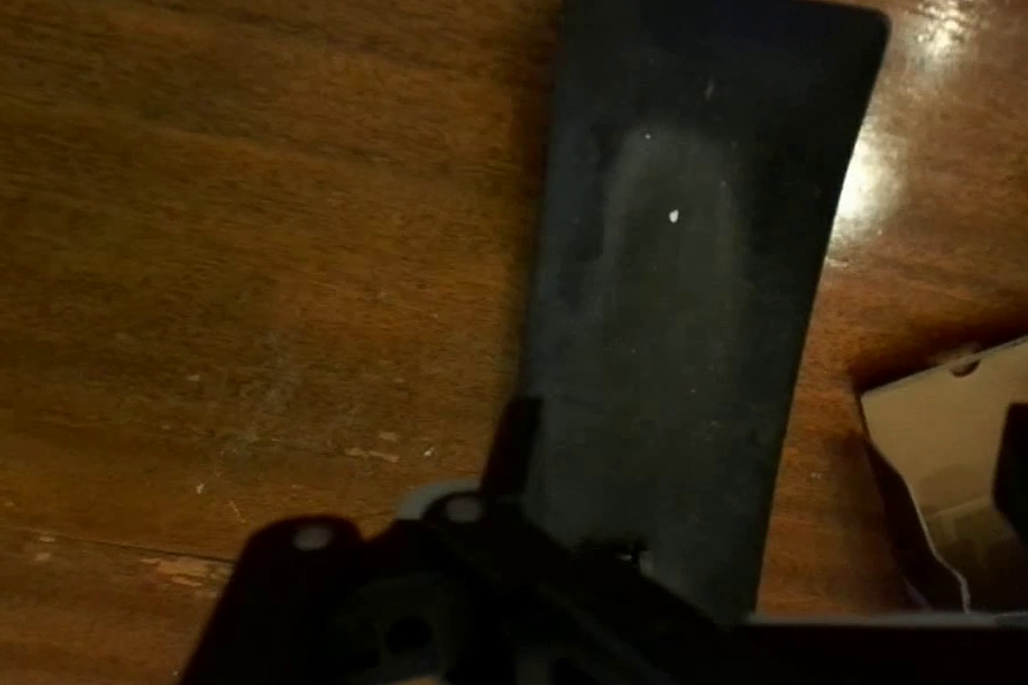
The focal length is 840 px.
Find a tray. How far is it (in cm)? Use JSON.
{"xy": [674, 303], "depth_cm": 30.1}
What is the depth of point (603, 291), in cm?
29.6
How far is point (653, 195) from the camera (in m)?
0.29
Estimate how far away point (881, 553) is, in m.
0.36
